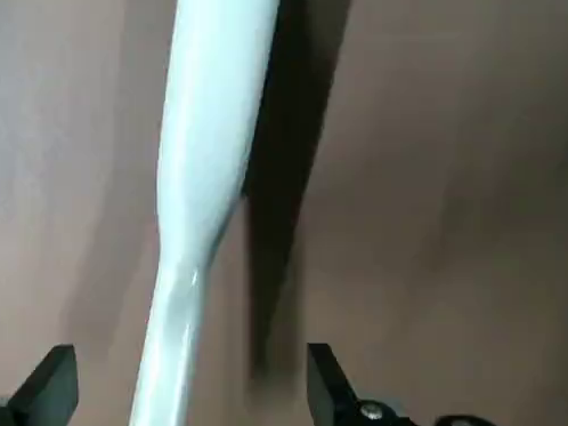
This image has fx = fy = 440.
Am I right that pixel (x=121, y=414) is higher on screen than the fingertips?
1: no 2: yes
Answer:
1
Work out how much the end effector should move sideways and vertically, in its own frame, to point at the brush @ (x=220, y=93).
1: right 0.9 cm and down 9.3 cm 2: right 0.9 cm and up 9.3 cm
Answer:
2
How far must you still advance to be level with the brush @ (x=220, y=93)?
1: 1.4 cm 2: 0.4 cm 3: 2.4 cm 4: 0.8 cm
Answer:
3
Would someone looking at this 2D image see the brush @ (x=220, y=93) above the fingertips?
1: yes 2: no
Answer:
1
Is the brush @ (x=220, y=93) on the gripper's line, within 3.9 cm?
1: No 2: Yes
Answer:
1
